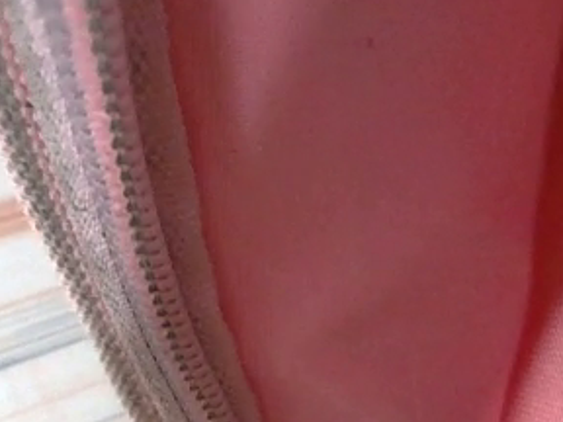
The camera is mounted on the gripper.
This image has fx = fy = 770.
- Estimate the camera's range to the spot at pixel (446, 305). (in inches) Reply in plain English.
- The spot at pixel (446, 305) is at a depth of 3.5in.
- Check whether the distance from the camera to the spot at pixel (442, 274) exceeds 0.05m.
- Yes.
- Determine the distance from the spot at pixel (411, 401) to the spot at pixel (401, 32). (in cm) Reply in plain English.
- The distance from the spot at pixel (411, 401) to the spot at pixel (401, 32) is 4.6cm.
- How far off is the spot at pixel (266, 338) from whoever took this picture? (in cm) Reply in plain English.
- The range from the camera to the spot at pixel (266, 338) is 8.3cm.
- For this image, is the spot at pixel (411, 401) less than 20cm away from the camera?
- Yes.
